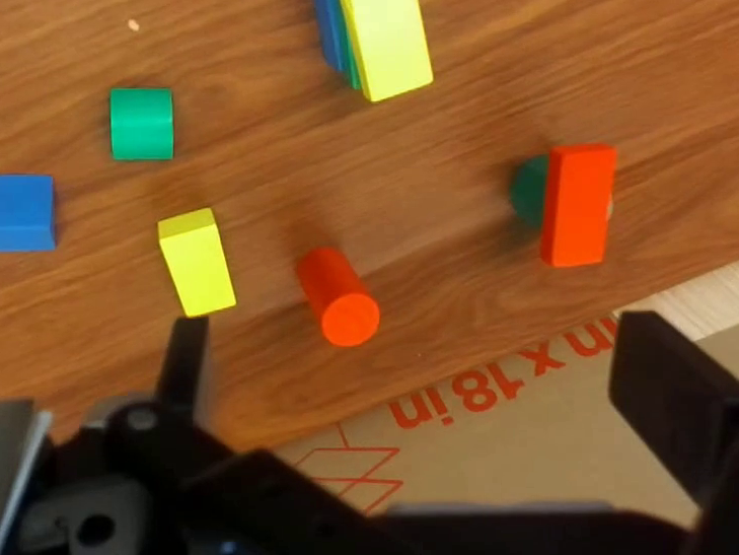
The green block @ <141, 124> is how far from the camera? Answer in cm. Approximately 33.6cm.
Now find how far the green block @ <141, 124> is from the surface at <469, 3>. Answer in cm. Approximately 17.6cm.
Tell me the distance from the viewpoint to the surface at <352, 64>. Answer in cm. Approximately 33.3cm.
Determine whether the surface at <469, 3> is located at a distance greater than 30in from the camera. No.
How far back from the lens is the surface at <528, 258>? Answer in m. Approximately 0.453m.
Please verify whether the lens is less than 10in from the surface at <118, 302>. No.
